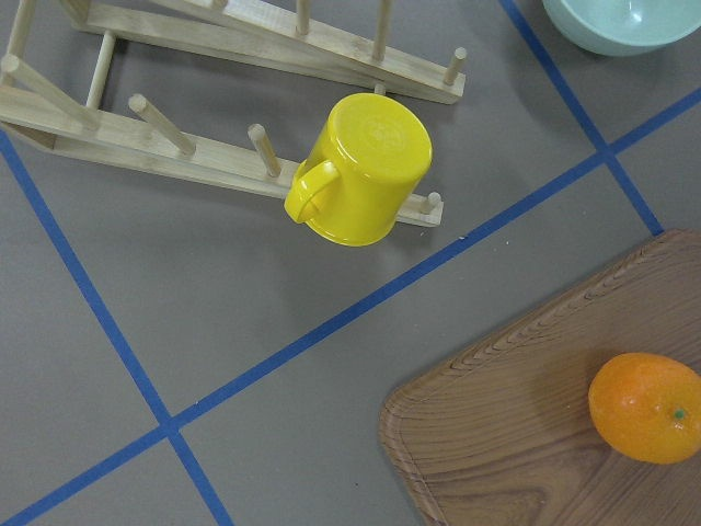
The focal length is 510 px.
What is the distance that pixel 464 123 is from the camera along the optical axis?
1.339ft

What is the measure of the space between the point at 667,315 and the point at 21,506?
505mm

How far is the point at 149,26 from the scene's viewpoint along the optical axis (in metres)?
0.390

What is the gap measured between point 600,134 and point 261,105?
0.899 ft

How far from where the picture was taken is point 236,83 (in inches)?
15.89

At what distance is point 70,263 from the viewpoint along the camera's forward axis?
38.7 centimetres

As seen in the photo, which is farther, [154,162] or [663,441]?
[154,162]

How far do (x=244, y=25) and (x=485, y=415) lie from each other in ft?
1.075

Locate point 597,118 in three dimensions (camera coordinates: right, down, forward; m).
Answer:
(0.200, -0.119, 0.412)

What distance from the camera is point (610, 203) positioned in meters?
0.406

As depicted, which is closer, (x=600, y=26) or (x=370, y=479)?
(x=370, y=479)

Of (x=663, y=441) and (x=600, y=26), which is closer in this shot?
(x=663, y=441)

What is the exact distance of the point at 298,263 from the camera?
39.4 cm

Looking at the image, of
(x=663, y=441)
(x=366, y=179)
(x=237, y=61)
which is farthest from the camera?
(x=237, y=61)

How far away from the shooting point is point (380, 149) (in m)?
0.291

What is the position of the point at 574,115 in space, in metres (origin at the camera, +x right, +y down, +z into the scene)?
(0.181, -0.121, 0.411)

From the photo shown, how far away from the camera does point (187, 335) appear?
386mm

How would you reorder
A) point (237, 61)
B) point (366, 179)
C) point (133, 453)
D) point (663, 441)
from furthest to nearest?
point (237, 61), point (133, 453), point (663, 441), point (366, 179)

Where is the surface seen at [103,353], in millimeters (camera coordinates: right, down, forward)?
(-186, 67, 383)

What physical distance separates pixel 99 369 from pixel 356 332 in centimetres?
19.6

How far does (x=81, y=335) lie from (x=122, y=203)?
0.345 feet

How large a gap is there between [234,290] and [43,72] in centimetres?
22.9

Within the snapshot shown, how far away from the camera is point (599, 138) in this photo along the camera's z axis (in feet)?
1.347
